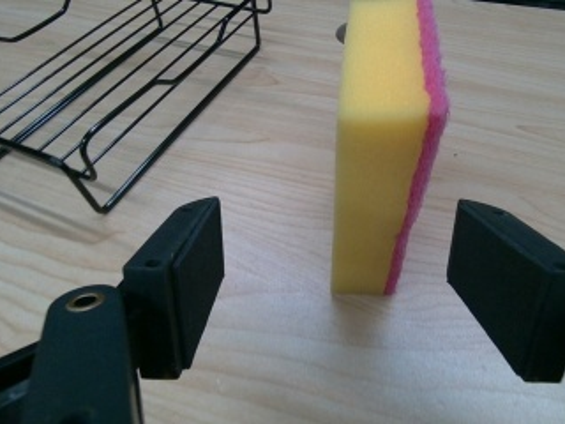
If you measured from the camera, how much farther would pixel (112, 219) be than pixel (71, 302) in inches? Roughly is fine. Approx. 6 inches
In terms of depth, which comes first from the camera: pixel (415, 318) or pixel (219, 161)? Pixel (415, 318)
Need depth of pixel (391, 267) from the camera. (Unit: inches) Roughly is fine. Approx. 6 inches
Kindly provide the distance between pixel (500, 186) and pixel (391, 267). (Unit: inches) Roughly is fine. Approx. 4 inches
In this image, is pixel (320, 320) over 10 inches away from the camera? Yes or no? No
